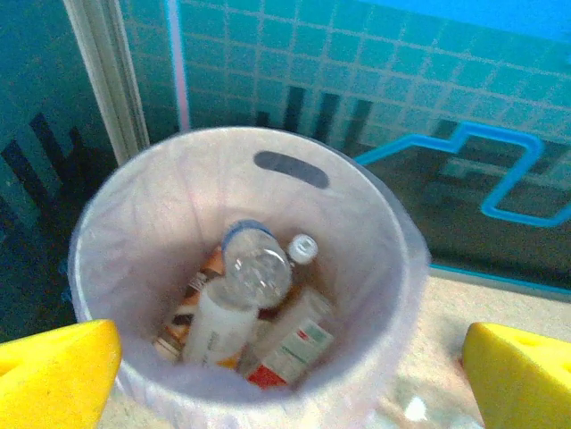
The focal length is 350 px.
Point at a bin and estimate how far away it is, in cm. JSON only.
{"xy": [357, 206], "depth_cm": 34.5}
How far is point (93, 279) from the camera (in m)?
0.260
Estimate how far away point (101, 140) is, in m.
0.454
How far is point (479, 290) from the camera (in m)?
0.632
